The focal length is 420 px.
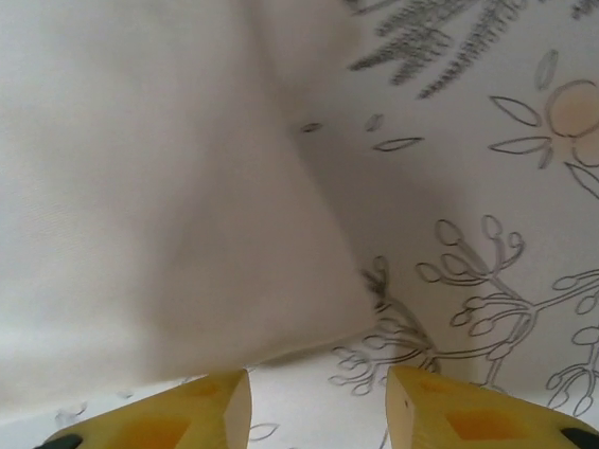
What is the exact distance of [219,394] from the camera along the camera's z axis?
3.04 inches

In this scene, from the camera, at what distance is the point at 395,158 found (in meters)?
0.082

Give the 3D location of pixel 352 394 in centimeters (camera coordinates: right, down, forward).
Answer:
(1.3, 4.1, 9.8)

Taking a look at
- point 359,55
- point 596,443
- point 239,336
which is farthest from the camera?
point 239,336

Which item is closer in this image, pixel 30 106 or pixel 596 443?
pixel 596 443

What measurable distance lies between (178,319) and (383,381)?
0.051 metres

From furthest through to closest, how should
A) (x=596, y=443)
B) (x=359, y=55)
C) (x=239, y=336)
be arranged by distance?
1. (x=239, y=336)
2. (x=359, y=55)
3. (x=596, y=443)

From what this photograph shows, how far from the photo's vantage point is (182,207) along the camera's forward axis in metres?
0.092

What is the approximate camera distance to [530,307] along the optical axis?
0.281 ft

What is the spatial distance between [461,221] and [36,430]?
0.416 feet

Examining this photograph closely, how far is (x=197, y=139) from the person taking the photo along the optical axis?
88 millimetres

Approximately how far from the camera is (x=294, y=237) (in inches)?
3.55

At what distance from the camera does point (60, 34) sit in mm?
87

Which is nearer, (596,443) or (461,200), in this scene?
(596,443)

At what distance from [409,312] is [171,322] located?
5.7 centimetres

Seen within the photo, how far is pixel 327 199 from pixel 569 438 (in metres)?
0.057

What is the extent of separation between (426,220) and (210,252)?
48 mm

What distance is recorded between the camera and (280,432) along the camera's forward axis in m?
0.104

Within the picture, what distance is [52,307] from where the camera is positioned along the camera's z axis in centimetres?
10.5

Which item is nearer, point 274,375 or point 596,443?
point 596,443

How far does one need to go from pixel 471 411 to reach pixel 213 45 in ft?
0.273

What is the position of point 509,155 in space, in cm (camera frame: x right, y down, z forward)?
(4.1, -1.3, 7.9)

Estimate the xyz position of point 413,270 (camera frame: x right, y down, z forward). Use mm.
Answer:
(25, 10, 88)
